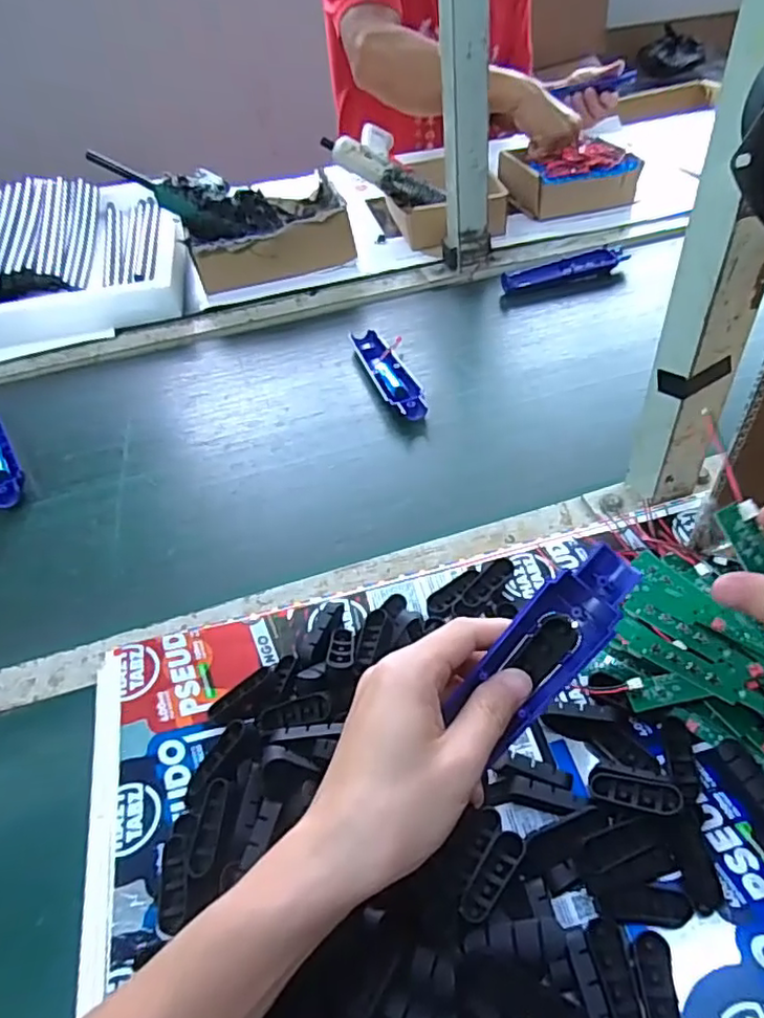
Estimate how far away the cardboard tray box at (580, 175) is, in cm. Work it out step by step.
Endpoints: (501, 182), (643, 160)
True size ~ 21.2 cm
Apparent size = sqrt((643 - 501)**2 + (182 - 160)**2) = 144 px
Focal length ~ 640 px
Distance from the camera = focal length * true size / apparent size = 640 * 21.2 / 144 = 94.2 cm
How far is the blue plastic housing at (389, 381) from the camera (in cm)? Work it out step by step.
Endpoints: (361, 335), (420, 421)
True size ~ 11.1 cm
Apparent size = sqrt((420 - 361)**2 + (421 - 335)**2) = 104 px
Distance from the camera = focal length * true size / apparent size = 640 * 11.1 / 104 = 68.3 cm
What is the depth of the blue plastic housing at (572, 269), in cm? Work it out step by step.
Endpoints: (500, 285), (628, 257)
True size ~ 16.9 cm
Apparent size = sqrt((628 - 500)**2 + (285 - 257)**2) = 131 px
Distance from the camera = focal length * true size / apparent size = 640 * 16.9 / 131 = 82.6 cm
